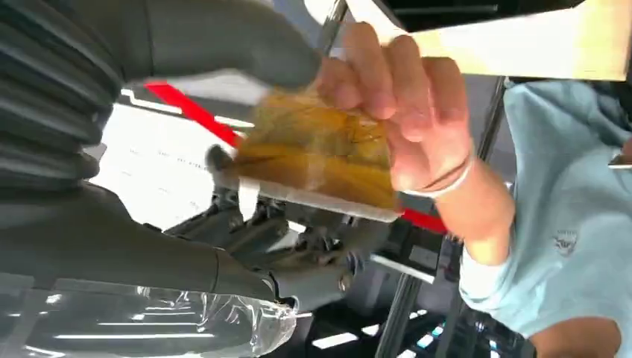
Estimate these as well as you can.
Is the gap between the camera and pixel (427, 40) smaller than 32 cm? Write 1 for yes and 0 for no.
0

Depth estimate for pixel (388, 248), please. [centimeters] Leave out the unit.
87.4

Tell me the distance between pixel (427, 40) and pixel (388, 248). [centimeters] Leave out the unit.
58.6

